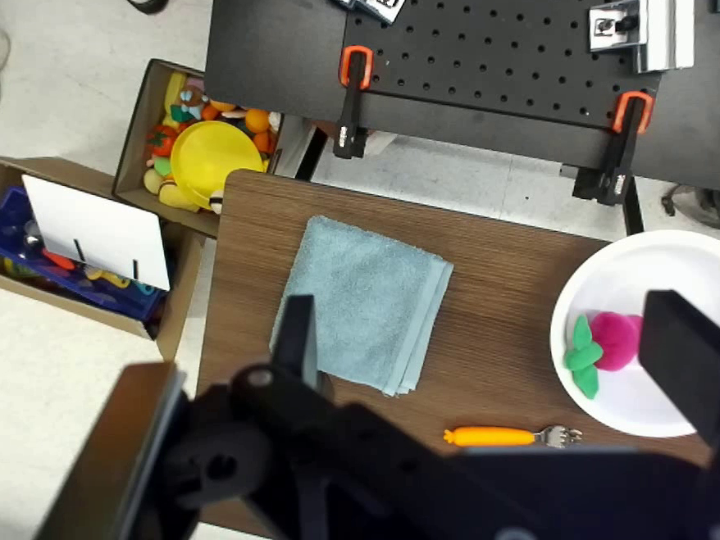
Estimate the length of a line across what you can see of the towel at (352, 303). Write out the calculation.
True size ≈ 16.6 cm
Edges: (287, 282), (431, 330)
Size in pixels = √((431 - 287)² + (330 - 282)²) = 152 px
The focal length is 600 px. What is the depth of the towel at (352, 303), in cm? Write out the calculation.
Depth = focal length × true size / size in pixels = 600 × 16.6 / 152 = 65.5 cm
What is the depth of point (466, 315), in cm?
65.3
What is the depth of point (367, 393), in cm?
69.2
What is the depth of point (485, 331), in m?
0.652
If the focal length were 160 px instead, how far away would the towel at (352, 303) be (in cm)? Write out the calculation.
Depth = focal length × true size / size in pixels = 160 × 16.6 / 152 = 17.5 cm
